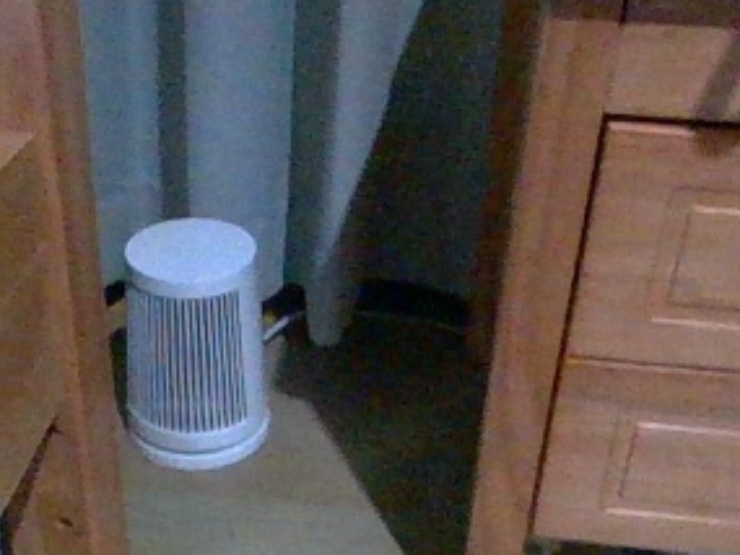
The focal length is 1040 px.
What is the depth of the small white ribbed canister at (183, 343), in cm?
87.8
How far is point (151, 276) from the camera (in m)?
0.83
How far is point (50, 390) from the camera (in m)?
0.53
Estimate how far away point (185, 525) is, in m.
0.84
